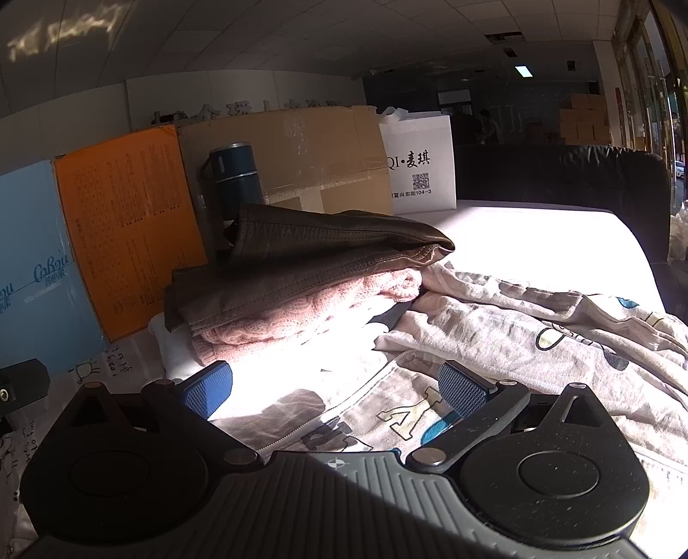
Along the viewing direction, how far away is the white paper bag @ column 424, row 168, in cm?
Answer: 76.3 centimeters
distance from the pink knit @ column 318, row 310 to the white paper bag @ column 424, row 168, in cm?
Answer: 64.5 centimeters
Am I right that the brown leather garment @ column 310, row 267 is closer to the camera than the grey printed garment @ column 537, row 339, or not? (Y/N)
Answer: N
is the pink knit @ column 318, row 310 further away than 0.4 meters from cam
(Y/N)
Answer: N
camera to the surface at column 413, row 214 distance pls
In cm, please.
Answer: 82.9 centimeters
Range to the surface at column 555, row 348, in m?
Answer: 0.177 meters
